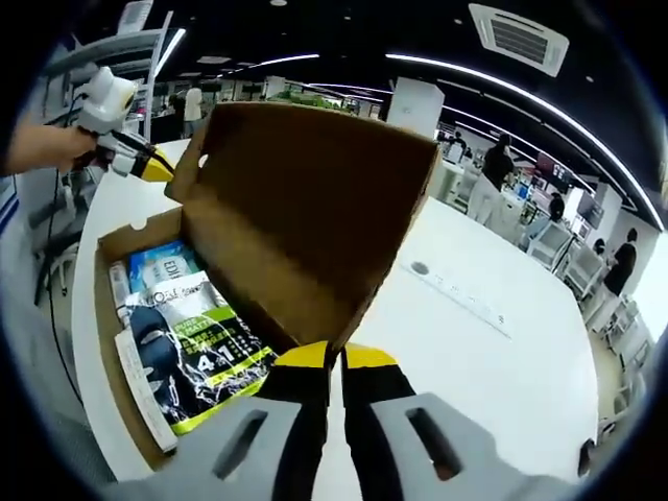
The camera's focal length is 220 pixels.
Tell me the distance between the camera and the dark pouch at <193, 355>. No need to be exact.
~14 cm

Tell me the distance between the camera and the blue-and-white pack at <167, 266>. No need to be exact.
~24 cm

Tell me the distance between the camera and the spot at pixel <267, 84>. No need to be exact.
~483 cm

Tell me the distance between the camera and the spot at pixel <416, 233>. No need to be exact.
~55 cm

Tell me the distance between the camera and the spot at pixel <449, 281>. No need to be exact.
~41 cm

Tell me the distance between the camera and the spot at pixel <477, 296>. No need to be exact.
~38 cm

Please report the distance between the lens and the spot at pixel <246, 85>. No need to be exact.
~463 cm

